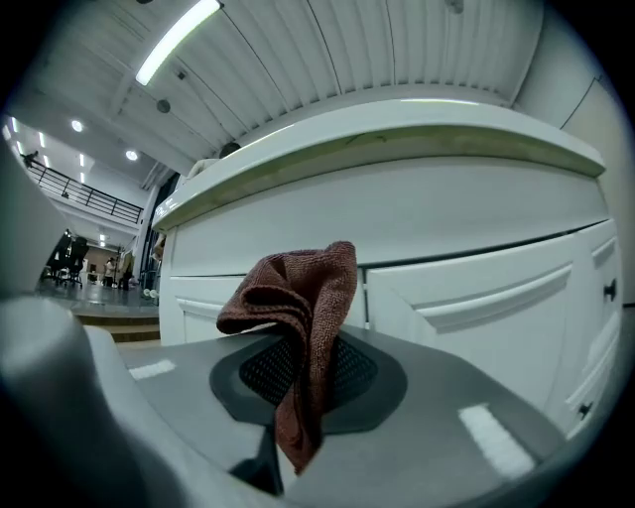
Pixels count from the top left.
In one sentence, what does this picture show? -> It shows a gripper with a reddish-brown cloth in front of a white cabinet in a large indoor space.
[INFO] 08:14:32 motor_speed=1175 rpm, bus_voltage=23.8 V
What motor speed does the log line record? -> The log line records a motor speed of 1175 rpm.
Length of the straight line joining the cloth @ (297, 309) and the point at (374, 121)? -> 6.2 inches
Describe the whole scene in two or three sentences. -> A wide, fisheye view shows a crumpled reddish-brown cloth at the gripper, in front of a white cabinet with panelled doors and dark knobs. Overhead is a white ribbed ceiling with bright lights. To the left, a large open indoor space with a railed upper level can be seen in the background.
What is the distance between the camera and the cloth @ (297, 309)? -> 3.4 inches
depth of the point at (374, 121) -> 3.9 inches
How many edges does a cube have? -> Twelve edges
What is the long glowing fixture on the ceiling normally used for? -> It is used to light up the room.
